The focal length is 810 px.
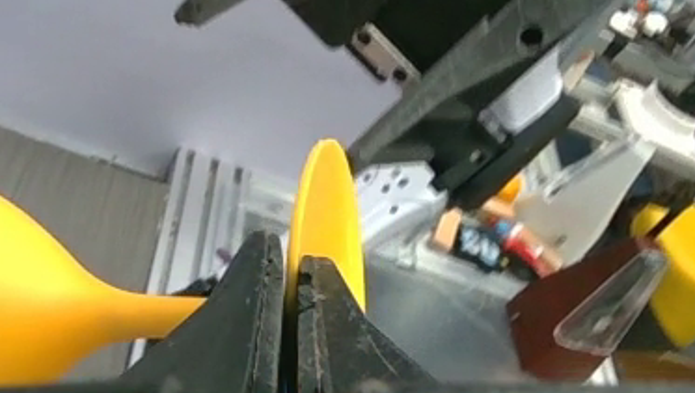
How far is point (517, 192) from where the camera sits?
1.144 m

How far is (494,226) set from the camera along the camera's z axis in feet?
3.585

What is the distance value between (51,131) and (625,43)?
25.72 inches

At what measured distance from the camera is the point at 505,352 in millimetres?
967

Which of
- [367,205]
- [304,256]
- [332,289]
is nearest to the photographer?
[332,289]

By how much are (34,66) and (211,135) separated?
203mm

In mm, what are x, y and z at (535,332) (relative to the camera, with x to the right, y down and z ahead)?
(218, 158, 956)

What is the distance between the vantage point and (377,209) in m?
0.633

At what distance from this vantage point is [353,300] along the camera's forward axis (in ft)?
0.366

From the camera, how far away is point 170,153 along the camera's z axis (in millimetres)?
920

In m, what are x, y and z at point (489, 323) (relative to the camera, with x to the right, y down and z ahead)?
(0.169, 0.152, 0.985)

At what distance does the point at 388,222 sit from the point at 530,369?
41.0 cm

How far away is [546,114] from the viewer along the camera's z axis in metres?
0.660

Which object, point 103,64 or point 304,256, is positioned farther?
point 103,64

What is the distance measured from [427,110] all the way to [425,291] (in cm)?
73.6

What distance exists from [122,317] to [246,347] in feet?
0.304

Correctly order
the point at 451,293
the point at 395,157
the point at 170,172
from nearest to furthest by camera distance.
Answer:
the point at 395,157 → the point at 170,172 → the point at 451,293

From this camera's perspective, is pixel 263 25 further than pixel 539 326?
No

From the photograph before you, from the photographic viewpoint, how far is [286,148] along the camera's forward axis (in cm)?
91.8

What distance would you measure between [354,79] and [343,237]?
71.7cm

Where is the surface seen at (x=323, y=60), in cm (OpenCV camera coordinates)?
(-2.6, -14.2, 83.7)

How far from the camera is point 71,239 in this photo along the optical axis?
788 millimetres

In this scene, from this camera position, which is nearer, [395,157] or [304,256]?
[304,256]
